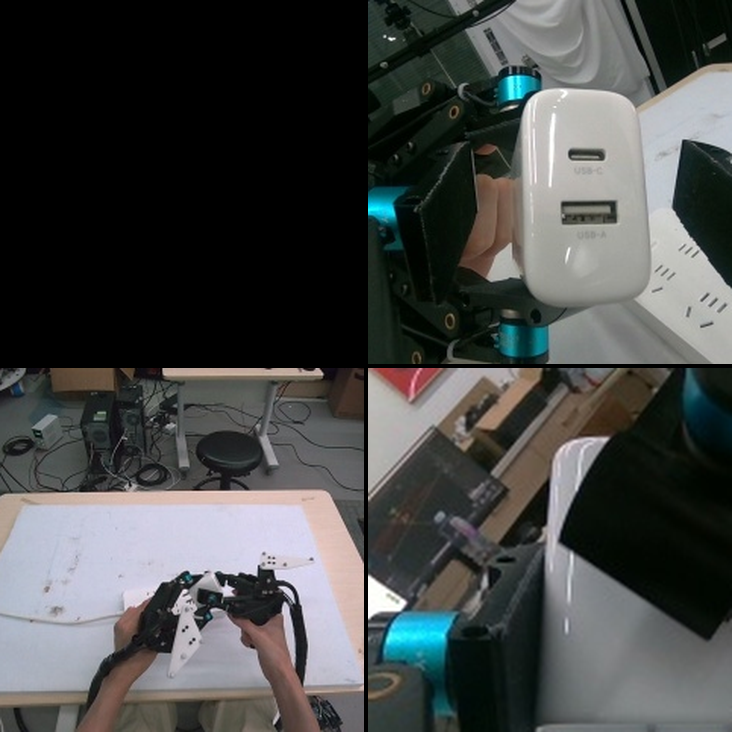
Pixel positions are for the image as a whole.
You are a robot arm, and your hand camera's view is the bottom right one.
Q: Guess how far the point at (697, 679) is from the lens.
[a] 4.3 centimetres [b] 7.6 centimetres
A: b
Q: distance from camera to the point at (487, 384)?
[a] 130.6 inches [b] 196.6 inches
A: a
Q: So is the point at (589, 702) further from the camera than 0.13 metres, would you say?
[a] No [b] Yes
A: a
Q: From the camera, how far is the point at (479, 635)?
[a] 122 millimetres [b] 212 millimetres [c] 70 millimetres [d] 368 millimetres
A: c
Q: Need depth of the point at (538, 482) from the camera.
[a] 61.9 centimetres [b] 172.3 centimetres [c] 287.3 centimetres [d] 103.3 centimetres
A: c
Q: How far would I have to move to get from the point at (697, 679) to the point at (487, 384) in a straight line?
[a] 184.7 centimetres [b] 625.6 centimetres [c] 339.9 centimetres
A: c
